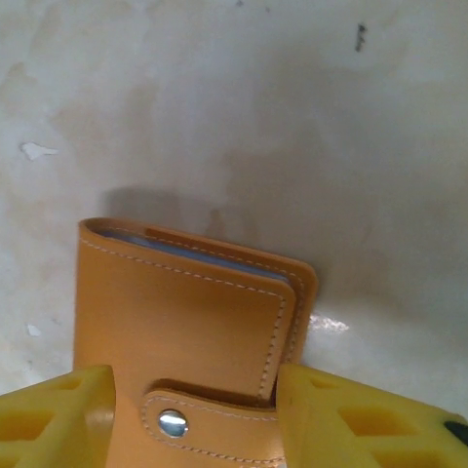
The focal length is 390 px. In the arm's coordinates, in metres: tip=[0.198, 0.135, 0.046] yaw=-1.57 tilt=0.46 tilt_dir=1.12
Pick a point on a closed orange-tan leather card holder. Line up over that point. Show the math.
Closed orange-tan leather card holder: at (184, 312)
Spot straight below the gripper: (223, 344)
Gap right in the picture ≈ -0.012 m
Gap up in the picture ≈ 0.008 m
Picture right, in the arm's axes = (cos(yaw), sin(yaw)) = (cos(-1.57), sin(-1.57)) = (0.001, -1.000)
Picture up, in the arm's axes = (-sin(yaw), cos(yaw)) = (1.000, 0.001)
Move = gap right * picture right + gap up * picture up = -0.012 * (0.001, -1.000) + 0.008 * (1.000, 0.001) = (0.008, 0.012) m
Goal = tip + move = (0.198, 0.135) + (0.008, 0.012) = (0.206, 0.147) m
Distance to move = sqrt(0.008^2 + 0.012^2) = 0.014 m
Lined up before moving (within 0.02 m)? 0.014 < 0.02, so yes
